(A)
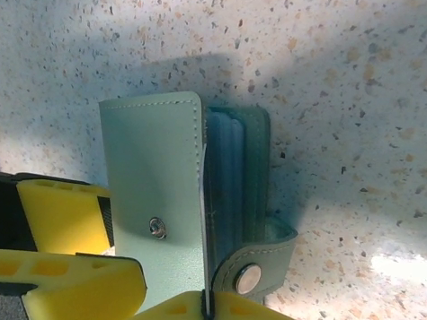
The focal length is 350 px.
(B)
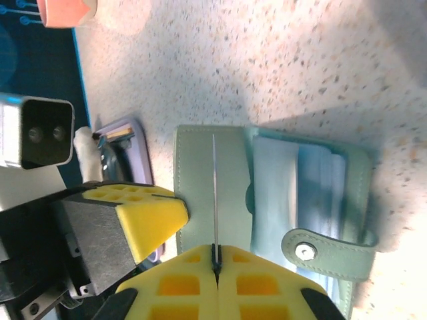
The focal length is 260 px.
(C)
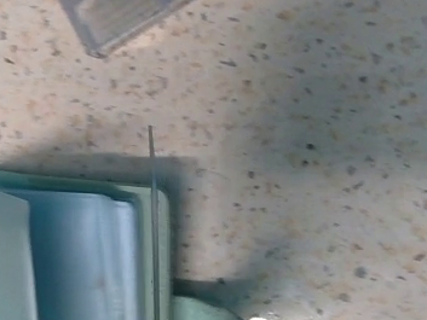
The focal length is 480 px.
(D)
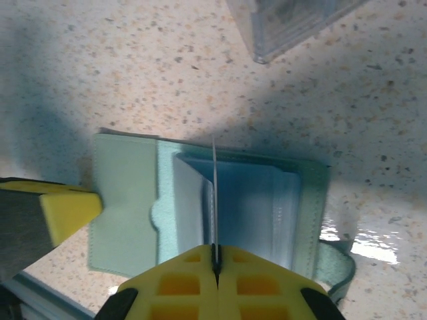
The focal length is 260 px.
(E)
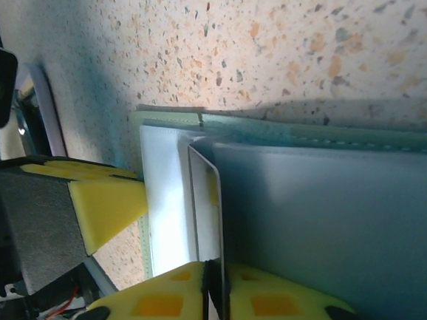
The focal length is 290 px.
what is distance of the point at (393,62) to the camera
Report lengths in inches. About 2.2 inches.
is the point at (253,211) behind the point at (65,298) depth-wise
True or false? False.
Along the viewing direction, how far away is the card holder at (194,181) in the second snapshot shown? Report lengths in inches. About 6.1 inches.
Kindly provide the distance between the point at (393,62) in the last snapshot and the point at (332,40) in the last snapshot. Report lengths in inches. About 0.5 inches.
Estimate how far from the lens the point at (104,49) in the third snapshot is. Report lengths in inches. About 6.4 inches.
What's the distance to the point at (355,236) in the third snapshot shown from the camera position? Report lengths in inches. About 6.2 inches.
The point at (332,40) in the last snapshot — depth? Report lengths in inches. About 2.5 inches.
